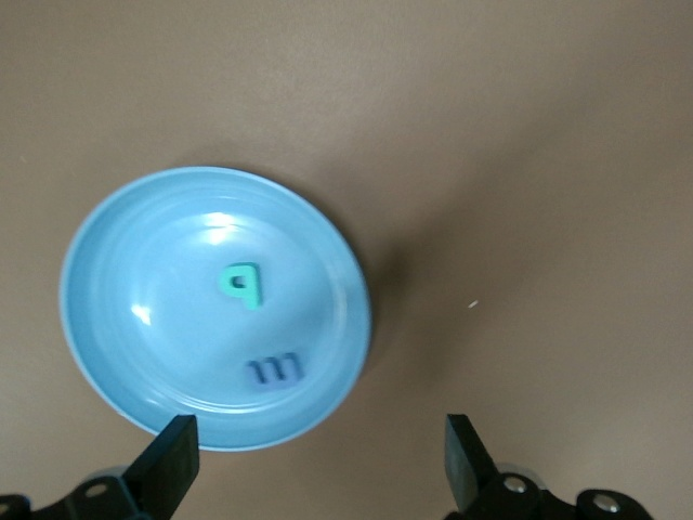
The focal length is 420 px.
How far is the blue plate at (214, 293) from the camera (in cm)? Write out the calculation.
Physical size ≈ 19.9 cm
Opposite edges: (65, 261), (366, 353)
Size in pixels = √((366 − 65)² + (353 − 261)²) = 315 px
Distance from the camera = focal length × physical size / size in pixels = 420 × 19.9 / 315 = 26.5 cm
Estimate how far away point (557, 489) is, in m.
0.336
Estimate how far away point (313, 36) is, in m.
0.250
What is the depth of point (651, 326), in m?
0.301
